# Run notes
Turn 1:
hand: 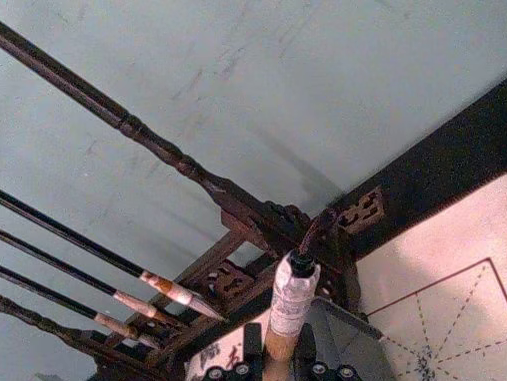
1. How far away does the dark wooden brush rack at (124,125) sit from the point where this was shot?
23.4 cm or so.
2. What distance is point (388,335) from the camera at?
25.2 cm, roughly.
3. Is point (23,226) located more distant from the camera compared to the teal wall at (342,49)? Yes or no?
Yes
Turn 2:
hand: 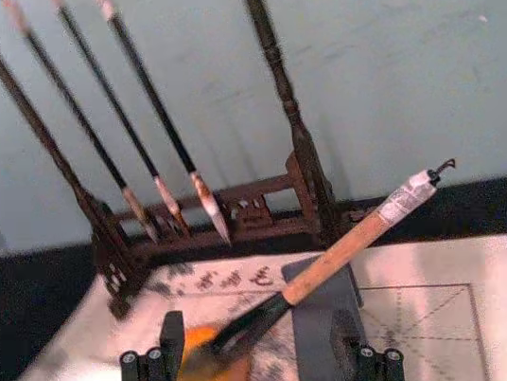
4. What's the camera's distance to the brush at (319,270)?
About 22.7 cm from the camera.
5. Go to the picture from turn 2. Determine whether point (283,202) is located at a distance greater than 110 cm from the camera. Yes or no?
No
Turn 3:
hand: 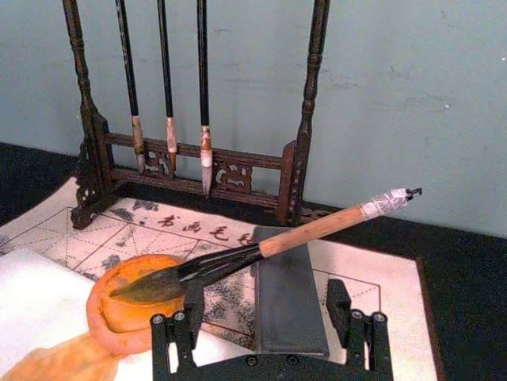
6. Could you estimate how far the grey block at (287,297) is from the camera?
Close to 21.4 cm.
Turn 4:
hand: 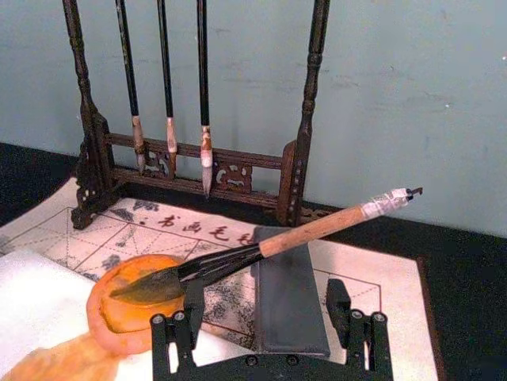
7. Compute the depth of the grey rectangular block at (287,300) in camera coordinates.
21.2 cm from the camera.
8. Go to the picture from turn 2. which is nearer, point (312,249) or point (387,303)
The closer one is point (387,303).
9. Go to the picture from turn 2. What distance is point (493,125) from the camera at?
It's roughly 36.0 cm from the lens.
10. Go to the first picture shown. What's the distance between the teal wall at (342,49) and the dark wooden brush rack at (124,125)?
Estimated: 17.8 cm.
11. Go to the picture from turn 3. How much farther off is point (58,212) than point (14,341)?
Just about 16.0 cm.
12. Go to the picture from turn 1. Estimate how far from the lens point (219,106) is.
35.0 cm or so.
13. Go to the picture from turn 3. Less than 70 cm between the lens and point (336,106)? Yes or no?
Yes
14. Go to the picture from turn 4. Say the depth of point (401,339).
26.0 cm.
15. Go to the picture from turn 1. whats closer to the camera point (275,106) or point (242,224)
Point (242,224) is nearer the lens.
